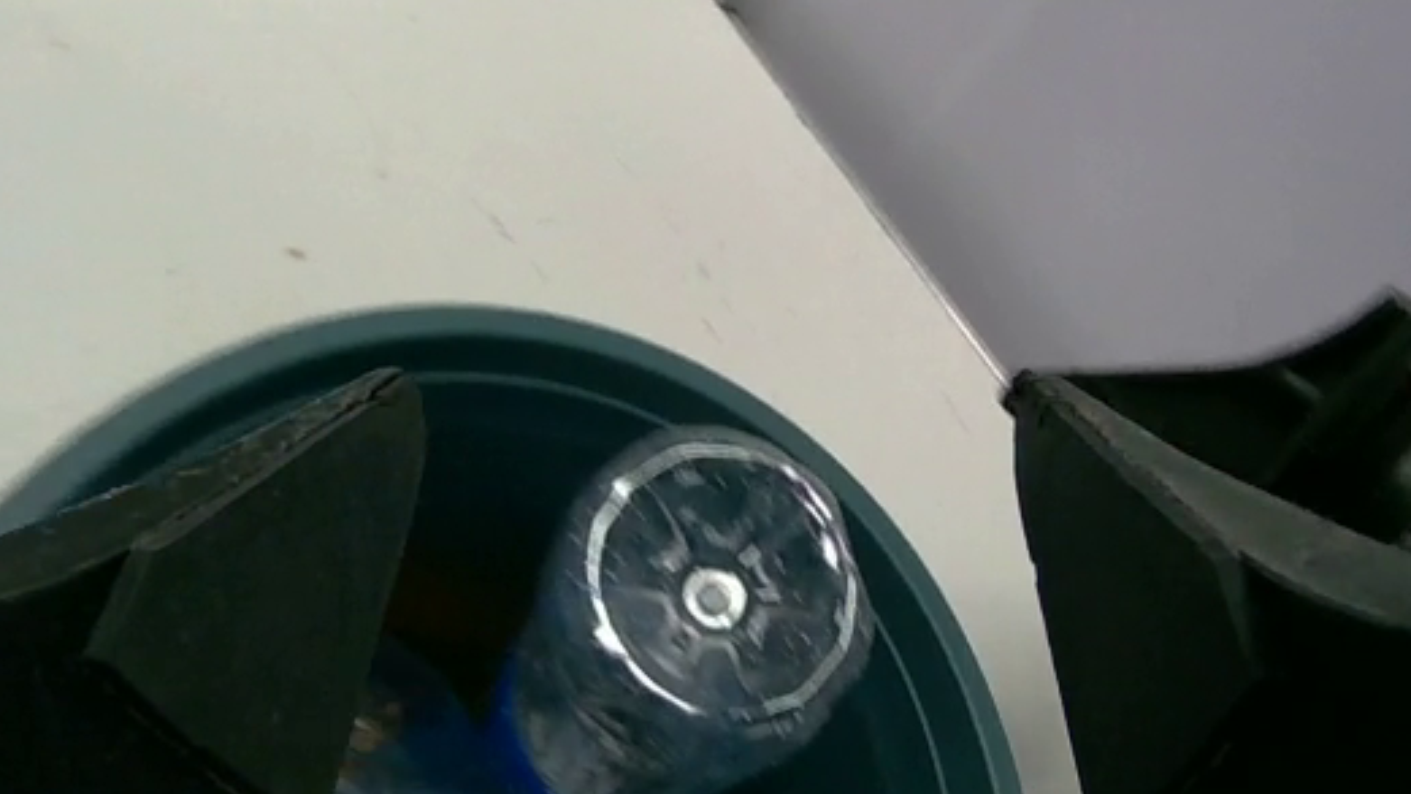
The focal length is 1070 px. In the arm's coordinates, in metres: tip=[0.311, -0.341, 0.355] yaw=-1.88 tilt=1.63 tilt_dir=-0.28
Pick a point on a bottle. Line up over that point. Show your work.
Bottle: pixel (697, 640)
Going straight down, the gripper lands at: (407, 757)
Offset right in the image ≈ 0.027 m
Offset up in the image ≈ -0.005 m, after correcting for the viewing angle (in raw pixels, the point is above the landing spot)
Image right, in the arm's axes = (cos(yaw), sin(yaw)) = (cos(-1.88), sin(-1.88)) = (-0.304, -0.953)
Image up, in the arm's axes = (-sin(yaw), cos(yaw)) = (0.953, -0.304)
Move = offset right × image right + offset up × image up = 0.027 × (-0.304, -0.953) + (-0.005) × (0.953, -0.304) = (-0.013, -0.024) m
New position = tip + move = (0.311, -0.341) + (-0.013, -0.024) = (0.298, -0.365) m
Distance to move = √((-0.013)² + (-0.024)²) = 0.027 m
Lined up to begin with (within 0.02 m)? 0.027 ≥ 0.02, so no
